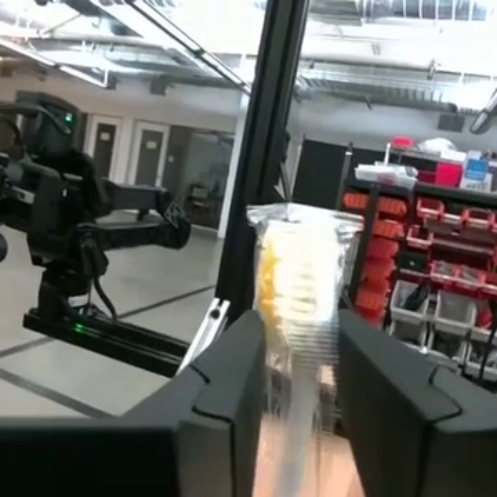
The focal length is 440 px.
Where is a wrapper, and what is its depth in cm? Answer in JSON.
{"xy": [304, 234], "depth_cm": 10.9}
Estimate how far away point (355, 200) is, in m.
2.436
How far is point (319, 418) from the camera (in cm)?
9.9
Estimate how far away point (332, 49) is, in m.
4.281
